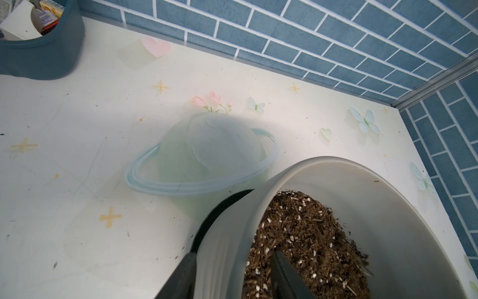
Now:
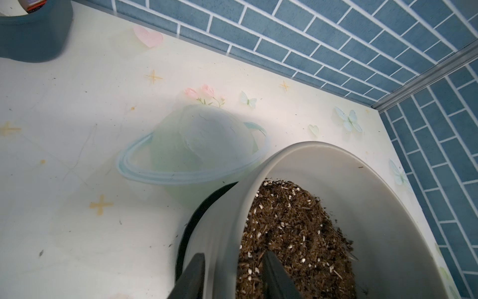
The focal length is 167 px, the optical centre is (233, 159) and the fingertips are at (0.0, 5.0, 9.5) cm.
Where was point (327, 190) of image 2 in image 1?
[340, 201]
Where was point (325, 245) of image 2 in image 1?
[337, 259]
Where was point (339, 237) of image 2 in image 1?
[354, 250]
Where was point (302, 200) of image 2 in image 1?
[313, 212]
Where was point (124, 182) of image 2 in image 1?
[132, 194]
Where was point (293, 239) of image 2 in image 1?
[303, 253]
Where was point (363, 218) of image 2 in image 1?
[379, 232]
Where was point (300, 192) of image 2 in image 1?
[311, 203]
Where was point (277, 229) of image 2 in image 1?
[286, 243]
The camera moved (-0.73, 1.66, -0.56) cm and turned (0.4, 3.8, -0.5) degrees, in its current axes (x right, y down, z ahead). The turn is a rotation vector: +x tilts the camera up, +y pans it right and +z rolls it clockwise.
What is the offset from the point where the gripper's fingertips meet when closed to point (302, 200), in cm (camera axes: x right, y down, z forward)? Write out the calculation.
Same point in image 1: (313, 212)
Lens distortion: small, but non-square pixels can throw off triangulation
Depth by eye ≈ 19.8 cm
Right of the camera ≈ 8.1 cm
Down from the camera ≈ 4.5 cm
From the fingertips = (right, down, depth) - fingertips = (8.1, 4.5, 19.8) - (0.0, 5.0, 9.5) = (8.1, -0.5, 10.3) cm
Is that point where the fingertips would close? no
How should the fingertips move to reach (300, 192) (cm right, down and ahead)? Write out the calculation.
Same point in image 1: (311, 203)
Lens distortion: small, but non-square pixels can throw off triangulation
Depth by eye ≈ 20.1 cm
Right of the camera ≈ 8.0 cm
Down from the camera ≈ 3.7 cm
From the fingertips = (right, down, depth) - fingertips = (8.0, 3.7, 20.1) - (0.0, 5.0, 9.5) = (8.0, -1.3, 10.6) cm
Is that point where the fingertips would close? no
